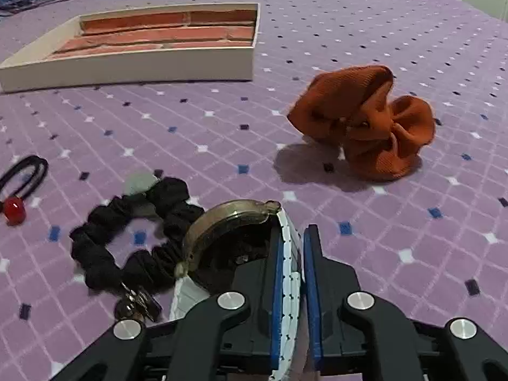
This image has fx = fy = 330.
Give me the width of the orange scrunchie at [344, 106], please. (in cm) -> Best guess: 4.8 cm.
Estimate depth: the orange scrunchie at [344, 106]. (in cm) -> It's 17.3 cm away.
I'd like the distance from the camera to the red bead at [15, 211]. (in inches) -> The depth is 5.6 in.
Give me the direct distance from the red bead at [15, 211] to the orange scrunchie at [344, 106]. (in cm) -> Estimated: 19.8 cm.
